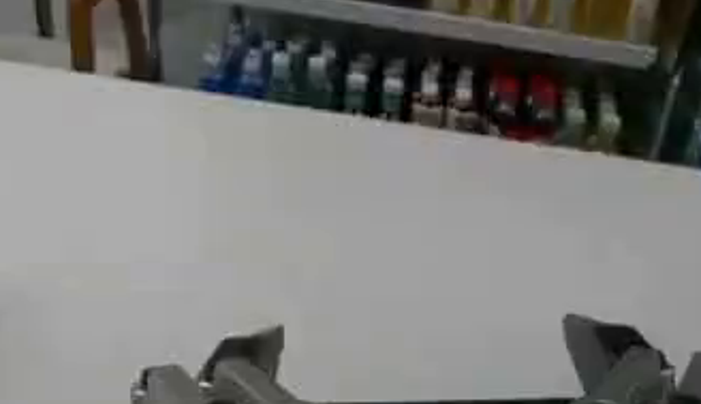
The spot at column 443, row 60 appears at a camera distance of 152cm.
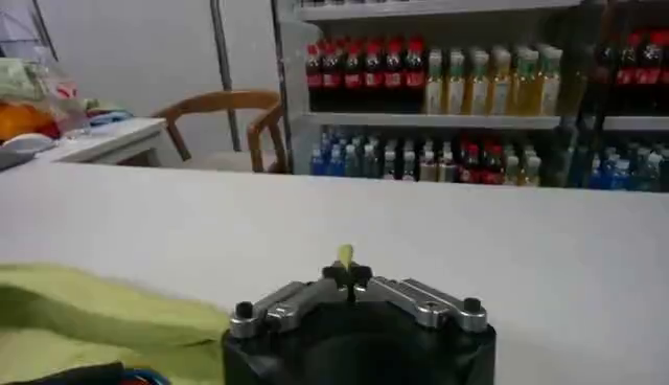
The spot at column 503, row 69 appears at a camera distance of 111cm.
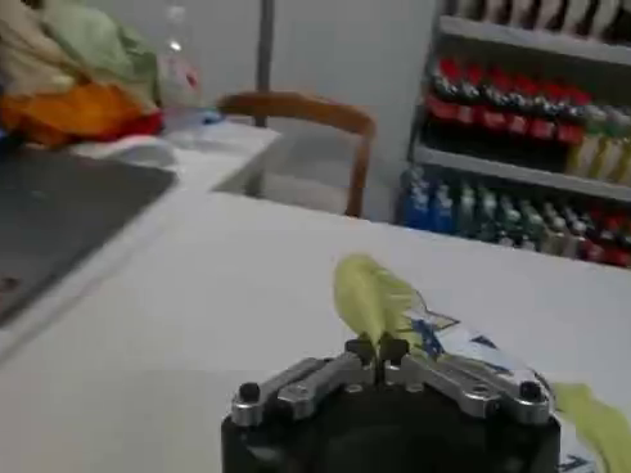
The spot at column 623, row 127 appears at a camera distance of 113cm.
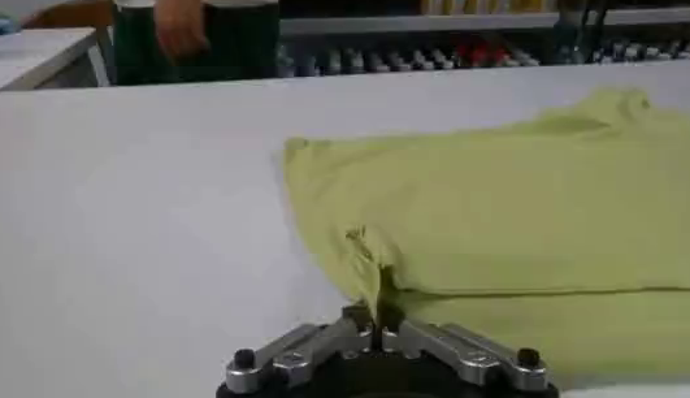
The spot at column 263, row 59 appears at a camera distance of 89cm.
